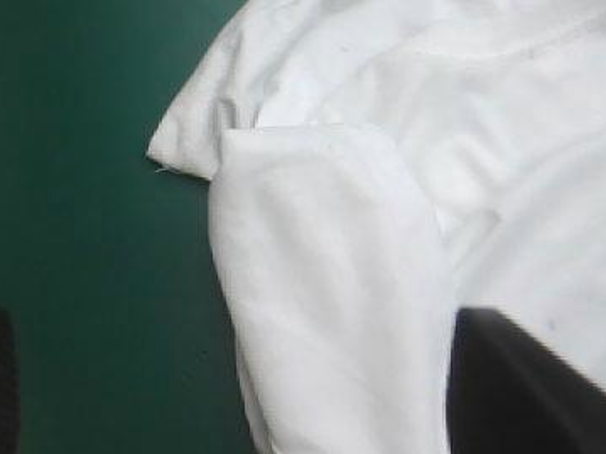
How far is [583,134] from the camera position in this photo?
0.420m

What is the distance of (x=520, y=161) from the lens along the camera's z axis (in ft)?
1.365

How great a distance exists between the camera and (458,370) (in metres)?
0.119

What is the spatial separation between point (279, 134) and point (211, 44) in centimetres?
6.6

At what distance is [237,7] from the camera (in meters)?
0.431

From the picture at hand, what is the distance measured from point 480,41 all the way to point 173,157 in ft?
0.549

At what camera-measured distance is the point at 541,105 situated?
422 mm

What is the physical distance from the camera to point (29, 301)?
39.3 centimetres

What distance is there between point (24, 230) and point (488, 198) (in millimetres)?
225

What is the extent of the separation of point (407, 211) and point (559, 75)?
10.9 cm

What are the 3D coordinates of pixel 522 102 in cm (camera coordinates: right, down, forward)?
(10.8, -6.3, 42.2)

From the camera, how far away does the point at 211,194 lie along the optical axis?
0.390 meters

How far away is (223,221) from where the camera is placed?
0.382 meters

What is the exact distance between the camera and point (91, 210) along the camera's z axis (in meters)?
0.404

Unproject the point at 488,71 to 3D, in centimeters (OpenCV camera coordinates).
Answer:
(9.3, -7.9, 42.5)

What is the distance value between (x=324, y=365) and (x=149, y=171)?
0.426 ft

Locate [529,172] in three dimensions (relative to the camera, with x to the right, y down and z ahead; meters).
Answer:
(0.108, -0.027, 0.414)

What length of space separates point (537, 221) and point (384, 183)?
0.245 ft
